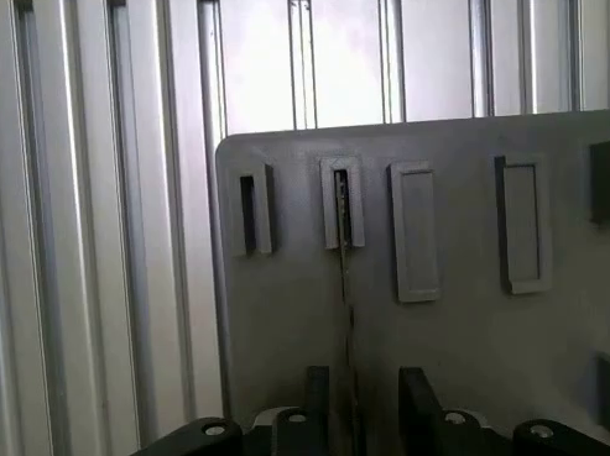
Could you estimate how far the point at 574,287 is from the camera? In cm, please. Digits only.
20.7
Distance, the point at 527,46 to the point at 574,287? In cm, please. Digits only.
10.9
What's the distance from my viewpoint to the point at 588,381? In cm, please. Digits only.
20.8
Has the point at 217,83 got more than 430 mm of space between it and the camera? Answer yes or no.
no
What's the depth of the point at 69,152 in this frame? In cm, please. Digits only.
21.8
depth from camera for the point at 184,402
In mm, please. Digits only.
221
